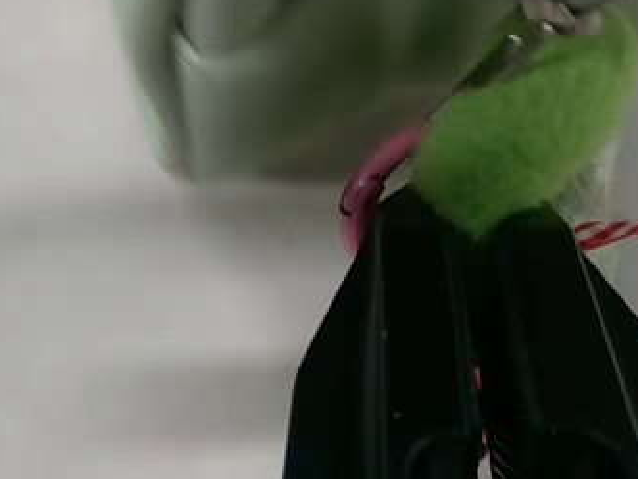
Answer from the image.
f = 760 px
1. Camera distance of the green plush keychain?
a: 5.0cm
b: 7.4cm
b
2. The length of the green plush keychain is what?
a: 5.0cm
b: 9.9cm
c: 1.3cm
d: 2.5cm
d
